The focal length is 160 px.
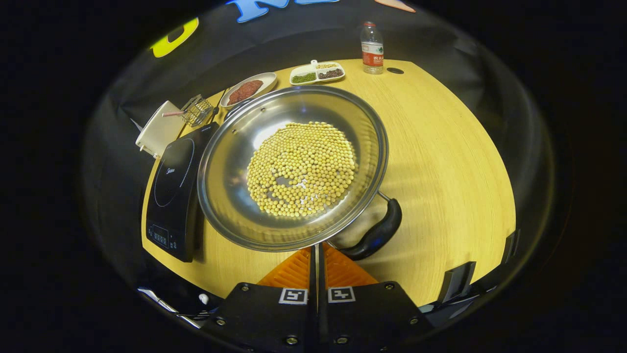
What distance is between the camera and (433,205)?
0.610 ft

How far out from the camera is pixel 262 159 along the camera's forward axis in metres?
0.233

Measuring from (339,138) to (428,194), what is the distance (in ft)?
0.547

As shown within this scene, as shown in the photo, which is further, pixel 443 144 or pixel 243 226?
pixel 443 144

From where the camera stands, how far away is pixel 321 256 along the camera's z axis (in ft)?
0.370

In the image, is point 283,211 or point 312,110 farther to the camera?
point 312,110

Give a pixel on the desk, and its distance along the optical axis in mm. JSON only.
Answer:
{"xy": [441, 147], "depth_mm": 218}

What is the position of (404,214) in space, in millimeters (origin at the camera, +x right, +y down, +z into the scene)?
(128, 54, 194)

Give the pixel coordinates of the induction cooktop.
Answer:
(174,196)

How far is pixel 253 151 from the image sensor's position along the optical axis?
0.796ft

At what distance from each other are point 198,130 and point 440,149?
549mm

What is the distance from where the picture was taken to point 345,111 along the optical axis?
7.66 inches

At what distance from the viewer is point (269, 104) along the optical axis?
0.230 m

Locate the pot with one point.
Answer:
(294, 166)

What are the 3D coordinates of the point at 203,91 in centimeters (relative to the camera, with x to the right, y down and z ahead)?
(-51.7, -47.0, 48.1)

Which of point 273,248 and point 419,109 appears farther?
point 419,109

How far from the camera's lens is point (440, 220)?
17.3 cm

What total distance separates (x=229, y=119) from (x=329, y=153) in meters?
0.182

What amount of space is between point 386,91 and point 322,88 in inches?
8.61

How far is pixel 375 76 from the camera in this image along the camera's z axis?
33.7 centimetres
